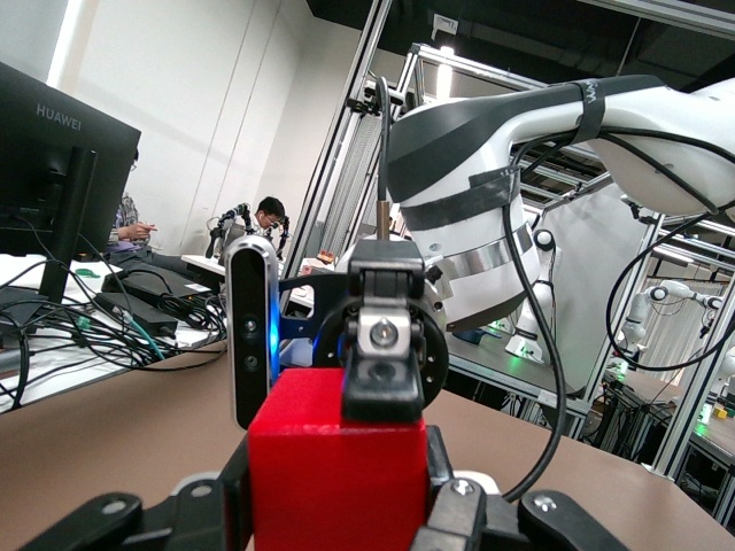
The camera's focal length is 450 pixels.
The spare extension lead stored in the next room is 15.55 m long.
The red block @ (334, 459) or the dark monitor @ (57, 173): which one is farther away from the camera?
The dark monitor

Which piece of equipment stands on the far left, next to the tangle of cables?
A black monitor

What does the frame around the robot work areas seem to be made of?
It seems to be made of metal, probably aluminium.

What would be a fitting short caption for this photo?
Robot gripper with a red block in a lab

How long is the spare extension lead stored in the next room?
15.55 m

